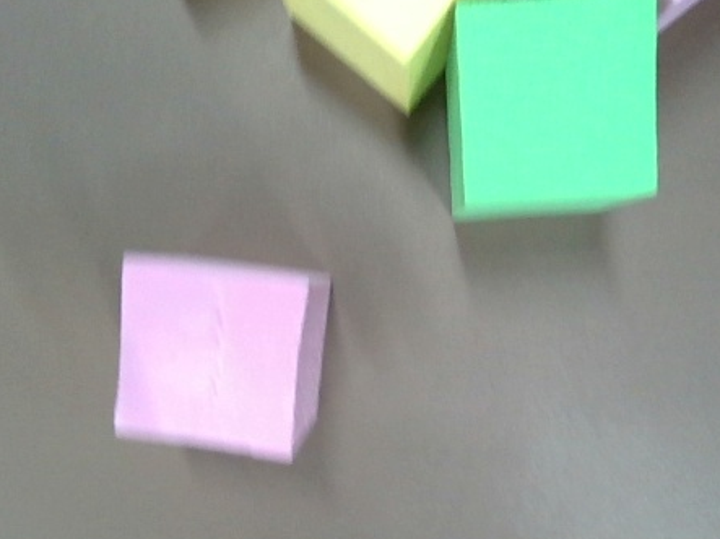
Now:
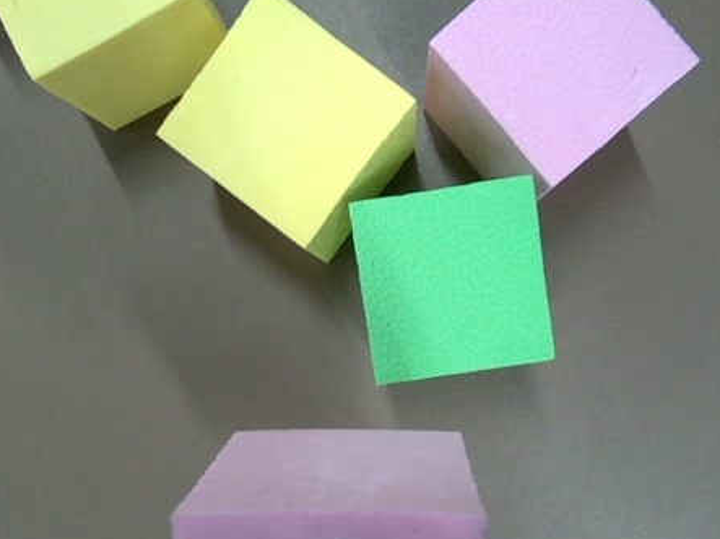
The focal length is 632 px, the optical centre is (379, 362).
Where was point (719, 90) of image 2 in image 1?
out of view
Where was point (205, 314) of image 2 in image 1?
[276, 161]
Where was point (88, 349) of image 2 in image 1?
[152, 194]
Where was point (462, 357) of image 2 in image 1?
[562, 181]
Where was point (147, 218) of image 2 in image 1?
[220, 56]
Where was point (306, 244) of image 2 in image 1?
[404, 50]
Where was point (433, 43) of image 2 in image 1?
out of view
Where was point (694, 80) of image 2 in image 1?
out of view
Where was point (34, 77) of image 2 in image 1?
out of view
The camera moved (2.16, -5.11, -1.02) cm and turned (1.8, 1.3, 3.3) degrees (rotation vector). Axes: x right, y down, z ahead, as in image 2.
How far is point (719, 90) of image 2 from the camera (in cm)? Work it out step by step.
Match in image 1: out of view, so can't triangulate
Depth ≈ 25.3 cm
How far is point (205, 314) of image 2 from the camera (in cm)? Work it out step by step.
Match in image 1: (276, 161)
Lens distortion: small
Corrected for the turn = (276, 161) rotated by (-1.8, -1.3, -3.3) degrees = (251, 188)
Parallax in y = 188 - 314 = -126 px
Pixels from centre = 188 - 362 = -174 px
Depth = (focal length * move down - pixels from centre * move ahead) / parallax = (632 * (-5.11) - (-174) * (-1.02)) / (-126) = (-3229.52 - 177.48) / (-126) = -3407 / (-126) = 27.0 cm
